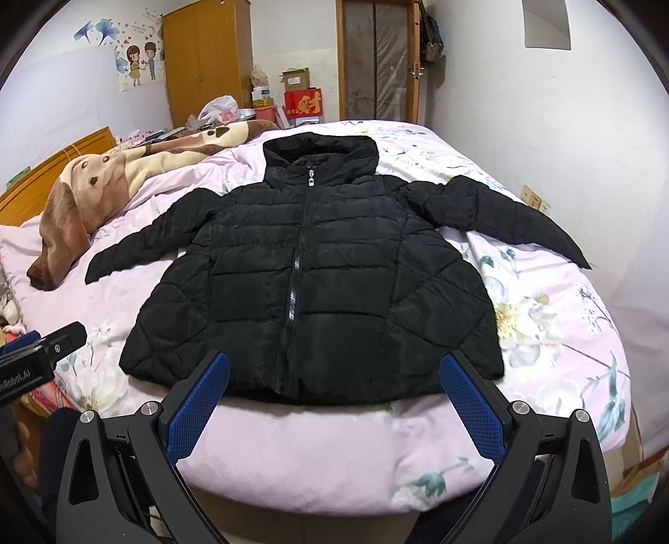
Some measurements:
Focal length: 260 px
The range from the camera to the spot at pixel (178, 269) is 38 cm.
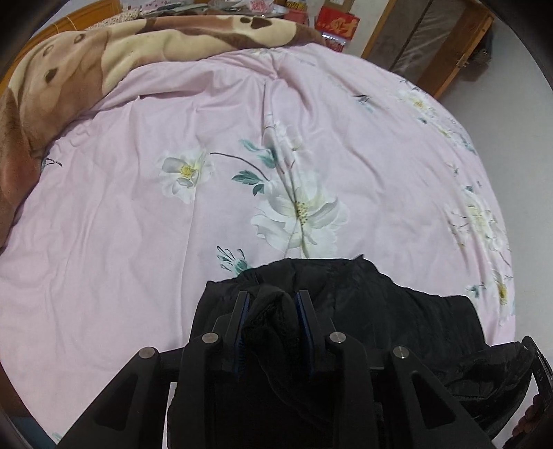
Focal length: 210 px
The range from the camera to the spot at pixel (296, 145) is 32 cm.
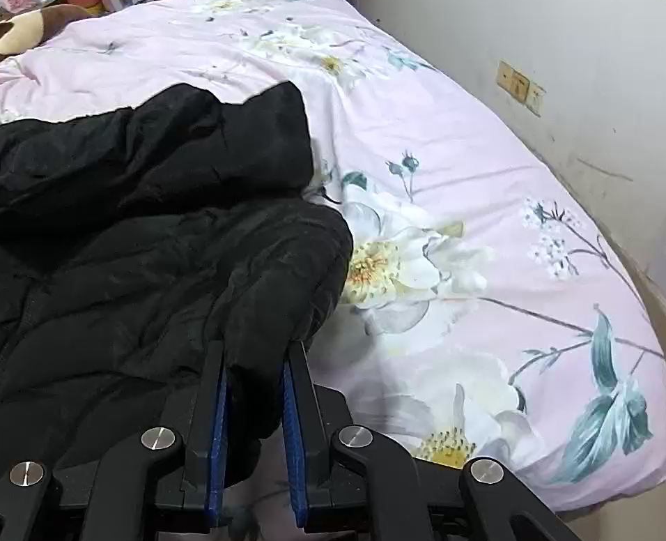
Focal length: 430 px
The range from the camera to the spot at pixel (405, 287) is 35 cm.
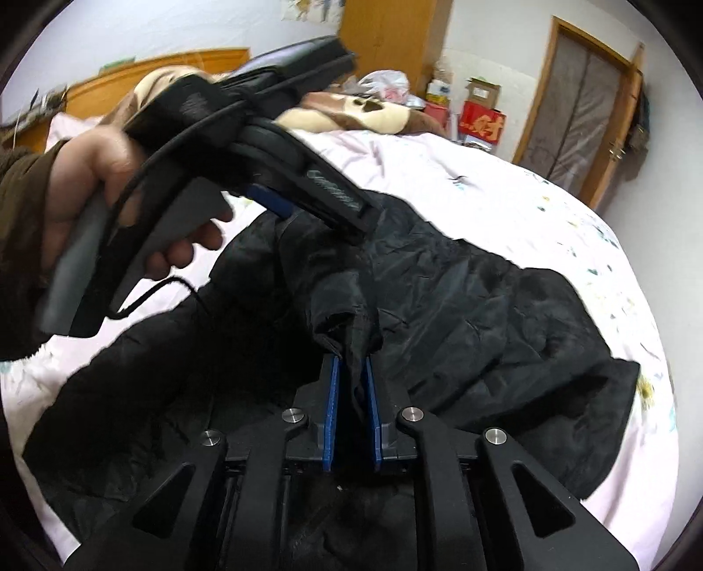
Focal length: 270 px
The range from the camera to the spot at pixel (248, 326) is 23 cm.
